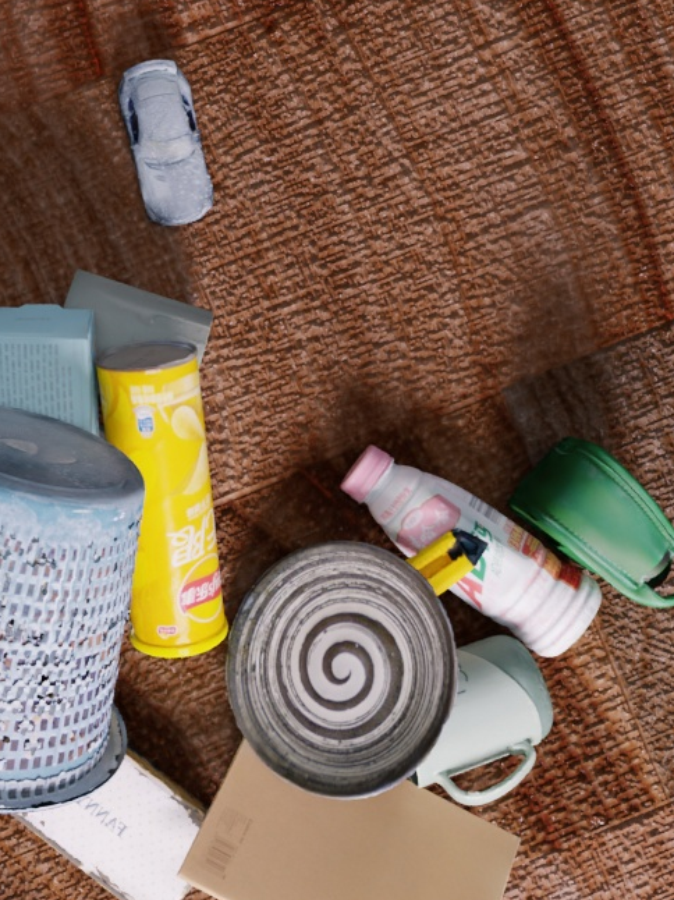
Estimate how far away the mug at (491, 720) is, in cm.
90.4
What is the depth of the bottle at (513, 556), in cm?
92.6
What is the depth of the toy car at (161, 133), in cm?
95.2
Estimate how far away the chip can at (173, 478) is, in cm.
88.2
